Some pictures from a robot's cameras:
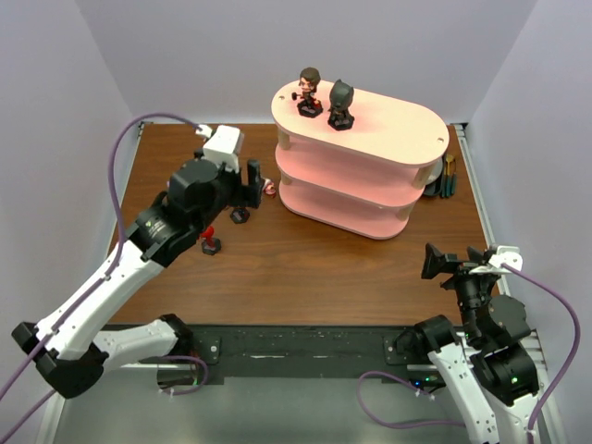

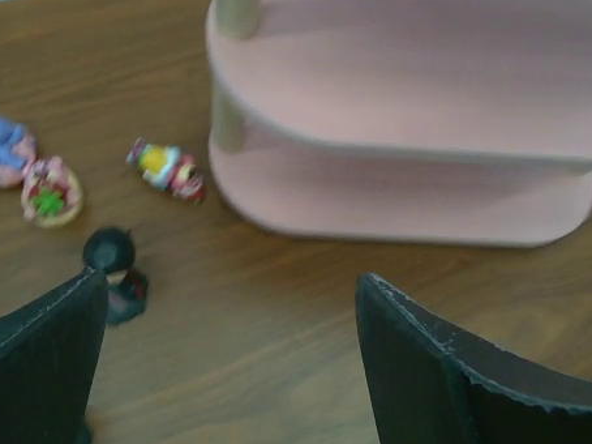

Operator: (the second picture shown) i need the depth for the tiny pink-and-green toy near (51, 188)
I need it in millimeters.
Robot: Looks like 418 mm.
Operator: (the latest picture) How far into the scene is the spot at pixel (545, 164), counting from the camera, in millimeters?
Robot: Around 349 mm.
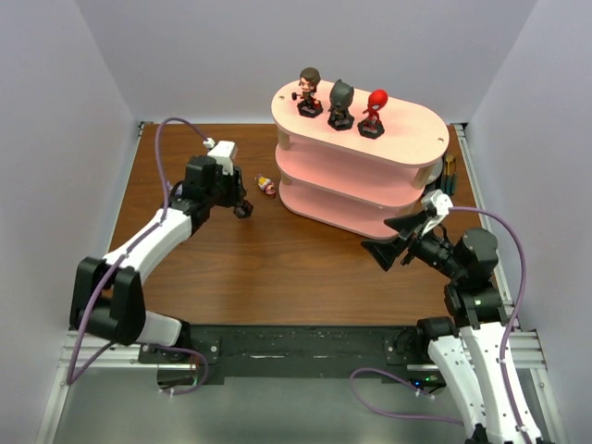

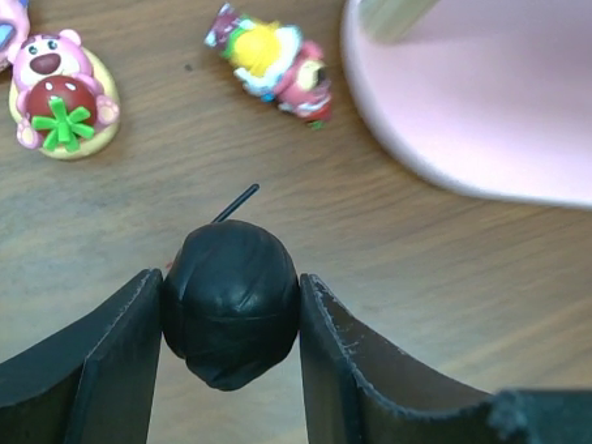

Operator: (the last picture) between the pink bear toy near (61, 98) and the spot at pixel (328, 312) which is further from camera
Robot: The pink bear toy near (61, 98) sits farther back.
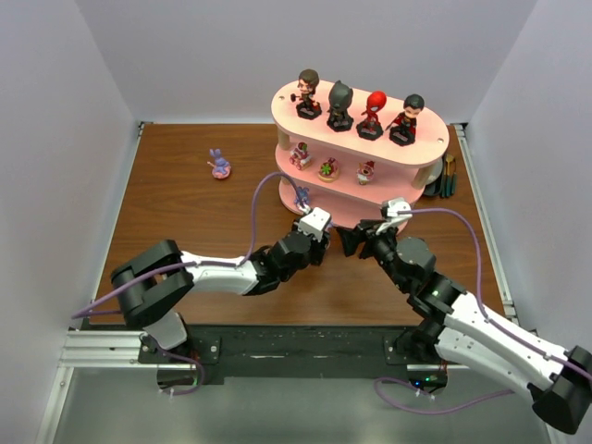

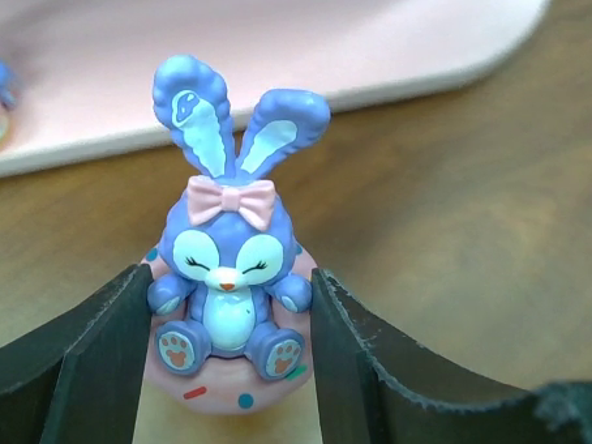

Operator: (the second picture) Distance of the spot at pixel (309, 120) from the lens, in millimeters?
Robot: Estimated at 320 mm.
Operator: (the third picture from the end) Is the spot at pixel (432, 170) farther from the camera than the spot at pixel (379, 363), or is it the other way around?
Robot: I'd go with the spot at pixel (432, 170).
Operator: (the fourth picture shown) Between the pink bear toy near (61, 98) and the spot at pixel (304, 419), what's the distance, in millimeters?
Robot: Roughly 202 mm in a straight line.
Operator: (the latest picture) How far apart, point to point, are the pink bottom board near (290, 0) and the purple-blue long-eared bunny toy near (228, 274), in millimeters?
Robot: They're about 173 mm apart.
